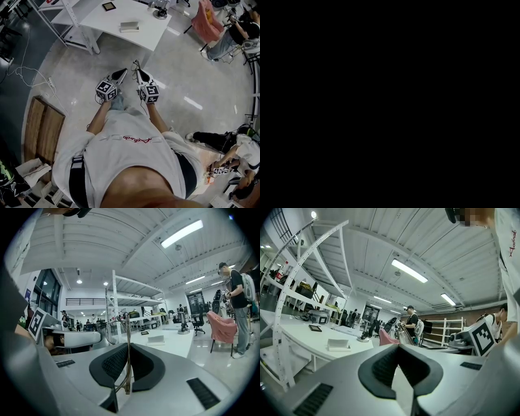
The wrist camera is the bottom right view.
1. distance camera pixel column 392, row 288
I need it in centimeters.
322.8
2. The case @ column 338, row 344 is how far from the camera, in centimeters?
45.8
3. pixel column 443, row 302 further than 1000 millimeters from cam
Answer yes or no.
yes
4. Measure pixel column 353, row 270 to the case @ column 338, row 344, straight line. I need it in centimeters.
319.0
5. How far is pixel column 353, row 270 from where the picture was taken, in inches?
102.4
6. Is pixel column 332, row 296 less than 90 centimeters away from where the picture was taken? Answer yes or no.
no
